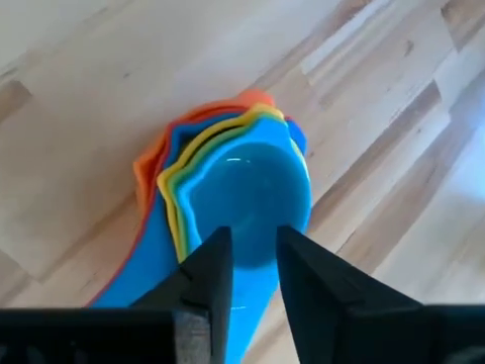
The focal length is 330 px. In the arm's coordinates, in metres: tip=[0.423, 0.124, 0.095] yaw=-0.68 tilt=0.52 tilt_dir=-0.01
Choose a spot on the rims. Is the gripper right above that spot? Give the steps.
Rims: at (246, 267)
Going straight down, the gripper lands at: (216, 221)
Gap right in the image ≈ 0.011 m
Gap up in the image ≈ -0.020 m
Image right, in the arm's axes = (cos(yaw), sin(yaw)) = (cos(-0.68), sin(-0.68)) = (0.778, -0.629)
Image up, in the arm's axes = (-sin(yaw), cos(yaw)) = (0.629, 0.778)
Move = gap right × image right + gap up × image up = 0.011 × (0.778, -0.629) + (-0.020) × (0.629, 0.778) = (-0.004, -0.022) m
New position = tip + move = (0.423, 0.124) + (-0.004, -0.022) = (0.419, 0.102) m
Length of the move = √((-0.004)² + (-0.022)²) = 0.022 m
Lined up (within 0.02 m)? 0.022 ≥ 0.02, so no
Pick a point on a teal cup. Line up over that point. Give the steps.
Teal cup: at (251, 197)
Going straight down, the gripper lands at: (216, 221)
Gap right in the image ≈ 0.017 m
Gap up in the image ≈ 0.010 m
Image right, in the arm's axes = (cos(yaw), sin(yaw)) = (cos(-0.68), sin(-0.68)) = (0.778, -0.629)
Image up, in the arm's axes = (-sin(yaw), cos(yaw)) = (0.629, 0.778)
Move = gap right × image right + gap up × image up = 0.017 × (0.778, -0.629) + 0.010 × (0.629, 0.778) = (0.020, -0.003) m
New position = tip + move = (0.423, 0.124) + (0.020, -0.003) = (0.443, 0.121) m
Length of the move = √(0.020² + (-0.003)²) = 0.02022 m
Lined up before the move (within 0.02 m)? 0.02022 ≥ 0.02, so no
